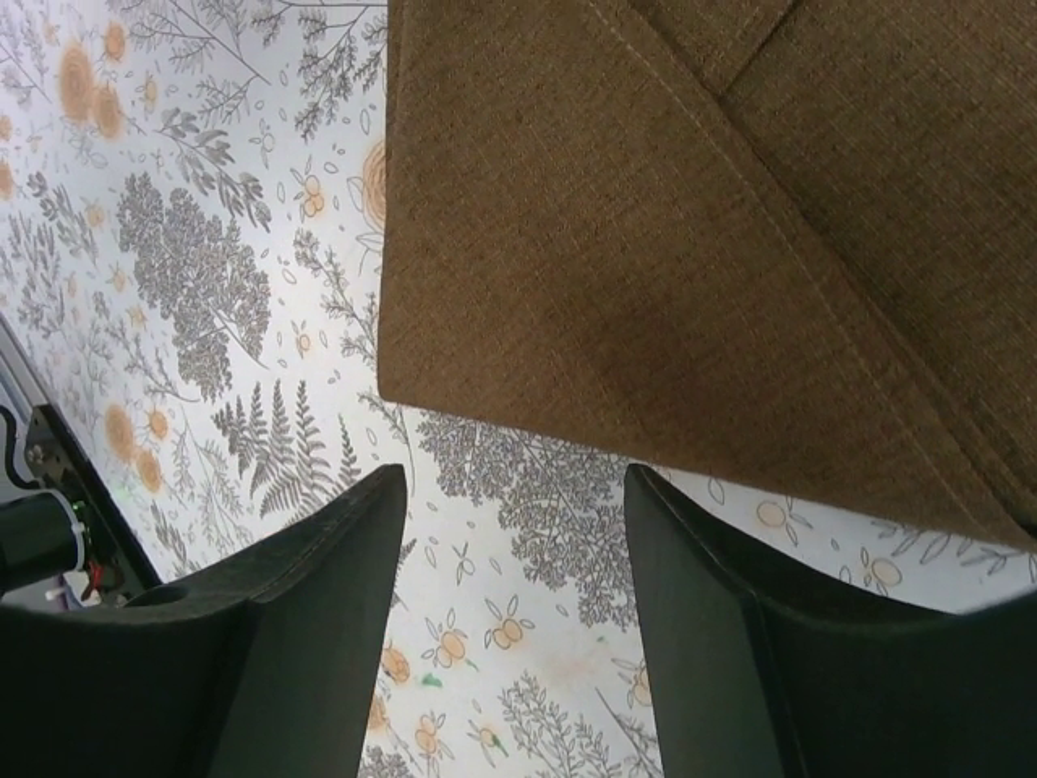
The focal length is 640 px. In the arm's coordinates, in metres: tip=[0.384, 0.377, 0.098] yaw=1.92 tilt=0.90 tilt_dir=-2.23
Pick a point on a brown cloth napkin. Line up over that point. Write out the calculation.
Brown cloth napkin: at (721, 239)
Where the gripper would land: (634, 429)
Gap right in the picture ≈ 0.026 m
Gap up in the picture ≈ 0.059 m
Picture right, in the arm's axes = (cos(yaw), sin(yaw)) = (cos(1.92), sin(1.92)) = (-0.342, 0.940)
Picture up, in the arm's axes = (-sin(yaw), cos(yaw)) = (-0.940, -0.342)
Move = gap right * picture right + gap up * picture up = 0.026 * (-0.342, 0.940) + 0.059 * (-0.940, -0.342) = (-0.064, 0.004) m
New position = tip + move = (0.384, 0.377) + (-0.064, 0.004) = (0.320, 0.381) m
Length of the move = sqrt((-0.064)^2 + 0.004^2) = 0.064 m
Lined up before moving (within 0.02 m)? 0.064 >= 0.02, so no
